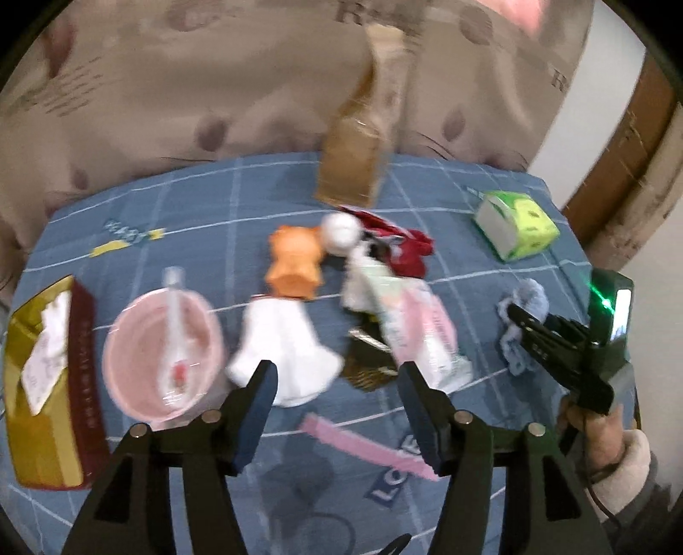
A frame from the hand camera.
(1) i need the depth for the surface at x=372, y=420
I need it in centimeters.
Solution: about 20.9cm
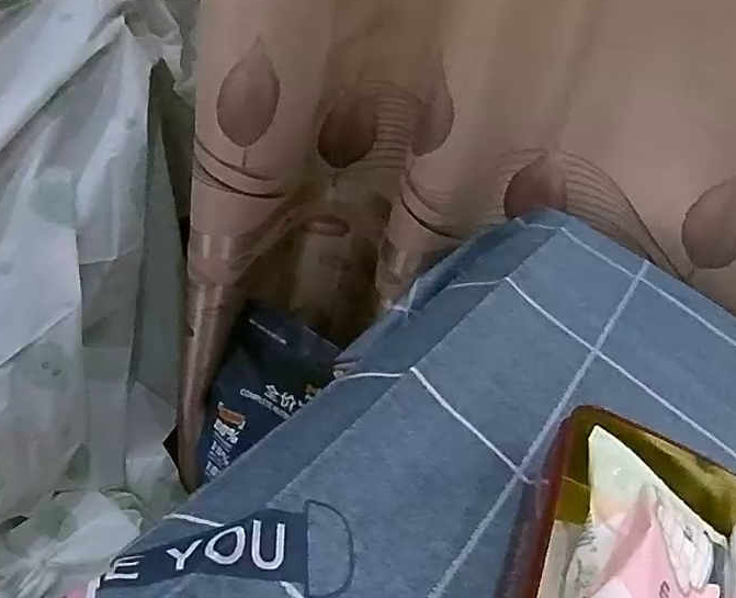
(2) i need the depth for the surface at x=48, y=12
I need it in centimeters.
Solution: about 50.9cm
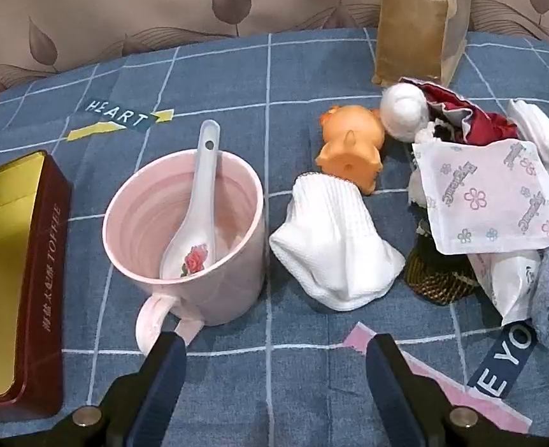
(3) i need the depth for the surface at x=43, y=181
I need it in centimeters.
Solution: about 29.8cm
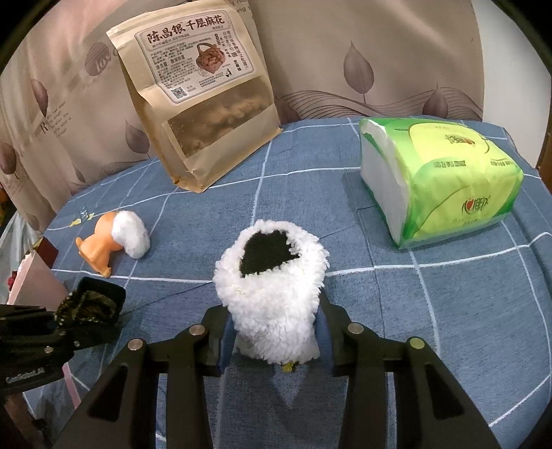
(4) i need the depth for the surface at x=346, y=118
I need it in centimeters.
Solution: about 29.5cm
